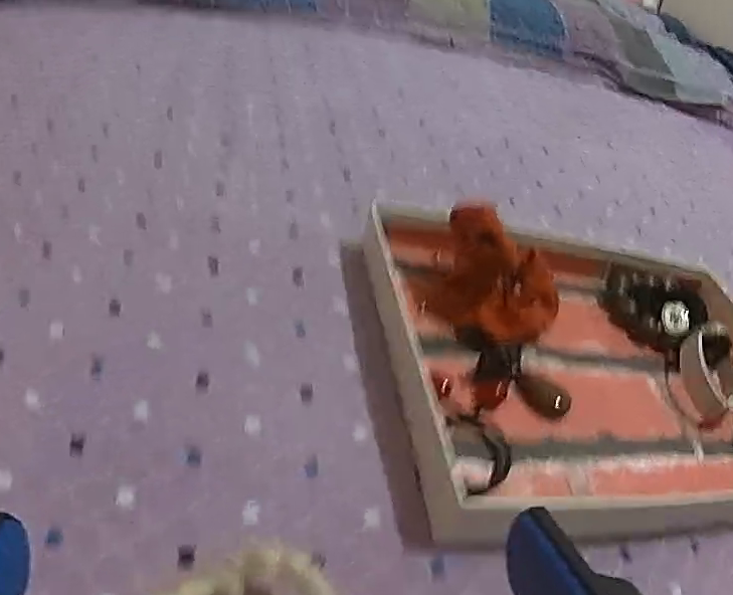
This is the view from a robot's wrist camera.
Q: whether point (680, 79) is farther from the viewer than point (614, 126)
True or false?
A: True
Q: Depth comparison between point (266, 210) and point (331, 393): which is farther?
A: Point (266, 210)
Q: Please report the distance between the lens and point (129, 334). Use inches.
A: 12.4 in
Q: What is the distance between the camera and point (708, 530)? Use inches.
A: 11.9 in
